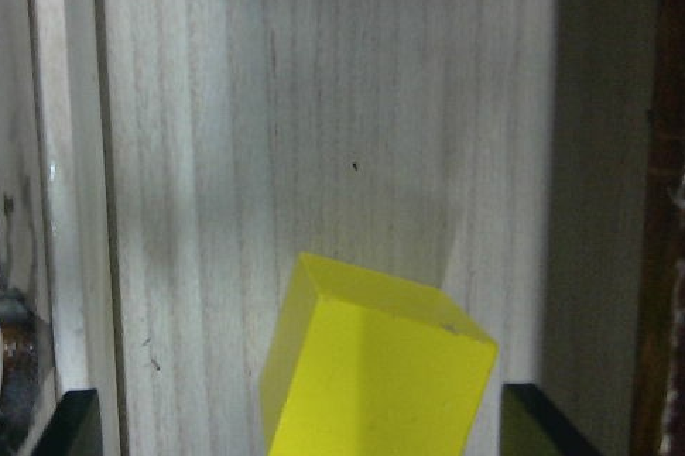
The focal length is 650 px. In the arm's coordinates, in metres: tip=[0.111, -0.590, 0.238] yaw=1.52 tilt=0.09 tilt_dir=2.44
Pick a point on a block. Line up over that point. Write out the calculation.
Block: pixel (377, 369)
Spot straight below the gripper: (289, 381)
Gap right in the image ≈ 0.023 m
Gap up in the image ≈ 0.002 m
Image right, in the arm's axes = (cos(yaw), sin(yaw)) = (cos(1.52), sin(1.52)) = (0.051, 0.999)
Image up, in the arm's axes = (-sin(yaw), cos(yaw)) = (-0.999, 0.051)
Move = gap right * image right + gap up * image up = 0.023 * (0.051, 0.999) + 0.002 * (-0.999, 0.051) = (-0.001, 0.023) m
Target = tip + move = (0.111, -0.590) + (-0.001, 0.023) = (0.110, -0.567) m
Length of the move = sqrt((-0.001)^2 + 0.023^2) = 0.023 m
Already lined up (within 0.02 m)? 0.023 >= 0.02, so no
